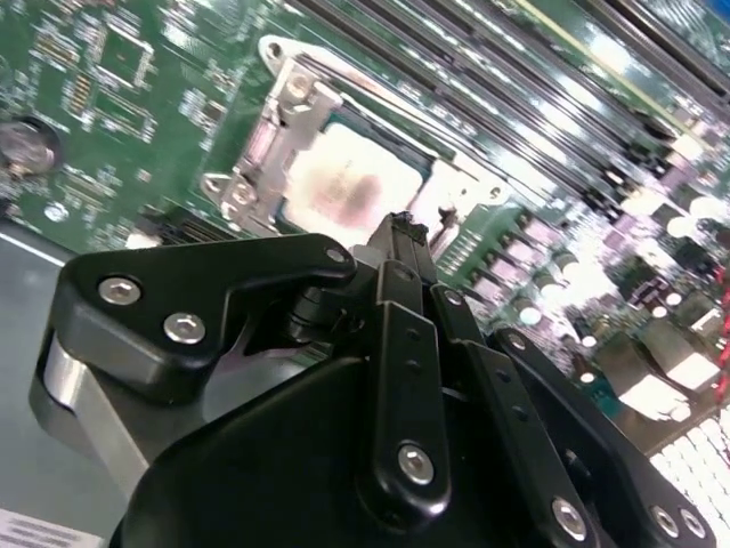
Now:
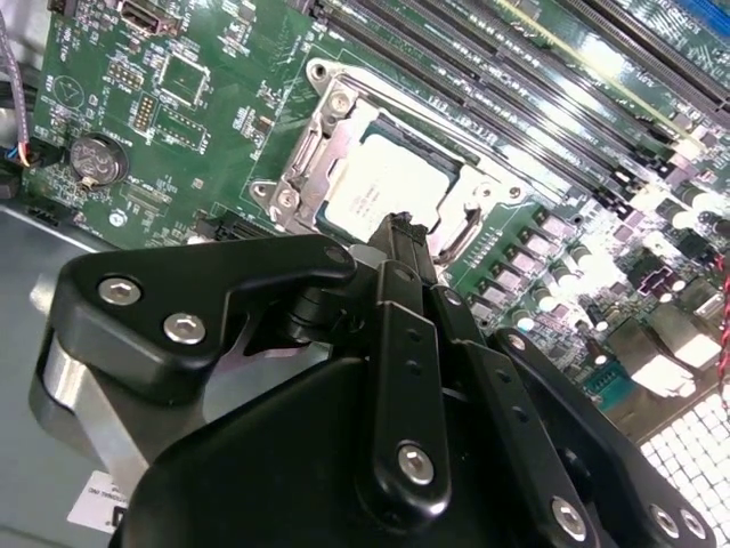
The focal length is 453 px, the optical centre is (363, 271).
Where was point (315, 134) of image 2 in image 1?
[270, 122]
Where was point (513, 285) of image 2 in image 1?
[493, 295]
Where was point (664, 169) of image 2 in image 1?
[660, 170]
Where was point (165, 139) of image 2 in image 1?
[106, 125]
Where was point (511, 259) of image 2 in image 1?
[491, 266]
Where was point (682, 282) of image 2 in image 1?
[677, 295]
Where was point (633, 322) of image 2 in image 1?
[623, 337]
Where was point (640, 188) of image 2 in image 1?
[633, 191]
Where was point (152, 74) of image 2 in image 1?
[86, 50]
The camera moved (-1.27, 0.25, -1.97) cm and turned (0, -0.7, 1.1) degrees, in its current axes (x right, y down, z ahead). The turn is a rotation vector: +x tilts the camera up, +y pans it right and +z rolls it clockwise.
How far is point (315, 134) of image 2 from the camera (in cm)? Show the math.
Match in image 1: (270, 122)
Lens distortion: small
Without the rotation = (270, 122) rotated by (0, 0.7, -1.1) degrees = (273, 124)
Disparity in x = 273 - 315 = -42 px
Pixels from centre = 273 - 363 = -90 px
Depth = (focal length × move right - pixels from centre × move ahead) / disparity = (453 × (-1.27) - (-90) × (-1.97)) / (-42) = (-575.31 - 177.3) / (-42) = -752.61 / (-42) = 17.9 cm
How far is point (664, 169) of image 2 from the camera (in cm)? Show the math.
Match in image 1: (660, 170)
Lens distortion: small
Without the rotation = (660, 170) rotated by (0, 0.7, -1.1) degrees = (666, 163)
Disparity in y = 163 - 169 = -6 px, too small to triangulate
Depth ≈ 16.9 cm
